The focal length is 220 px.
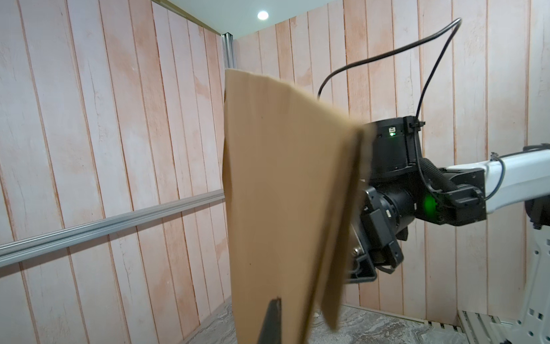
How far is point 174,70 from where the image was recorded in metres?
0.73

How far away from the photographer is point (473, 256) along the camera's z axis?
60.3cm

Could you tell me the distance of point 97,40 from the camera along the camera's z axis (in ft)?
1.82

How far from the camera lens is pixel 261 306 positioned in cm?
11.8

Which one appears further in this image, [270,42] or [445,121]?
[270,42]

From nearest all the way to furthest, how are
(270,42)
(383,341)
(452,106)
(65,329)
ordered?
(65,329), (383,341), (452,106), (270,42)

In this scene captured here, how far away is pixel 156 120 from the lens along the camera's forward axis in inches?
26.16

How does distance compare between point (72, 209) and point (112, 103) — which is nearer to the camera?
point (72, 209)

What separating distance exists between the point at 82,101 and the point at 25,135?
0.12m

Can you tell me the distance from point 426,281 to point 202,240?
28.67 inches

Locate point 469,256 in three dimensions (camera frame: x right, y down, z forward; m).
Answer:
(0.553, 0.225, 0.608)

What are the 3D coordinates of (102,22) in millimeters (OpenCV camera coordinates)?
(-416, -340, 567)

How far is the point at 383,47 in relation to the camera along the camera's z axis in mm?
679

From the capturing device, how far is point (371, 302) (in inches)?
29.09

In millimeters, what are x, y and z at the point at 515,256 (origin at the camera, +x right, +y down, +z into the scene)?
(638, 208, 562)

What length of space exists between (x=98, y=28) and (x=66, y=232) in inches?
17.53

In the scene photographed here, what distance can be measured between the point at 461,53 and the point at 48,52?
3.172ft

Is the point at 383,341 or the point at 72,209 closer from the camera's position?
the point at 72,209

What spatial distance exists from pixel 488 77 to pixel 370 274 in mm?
687

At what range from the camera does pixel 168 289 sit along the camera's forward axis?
647 millimetres

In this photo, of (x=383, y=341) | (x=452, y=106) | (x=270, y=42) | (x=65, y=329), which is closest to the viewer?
(x=65, y=329)

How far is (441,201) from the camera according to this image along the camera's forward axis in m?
0.23

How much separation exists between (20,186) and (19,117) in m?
0.12
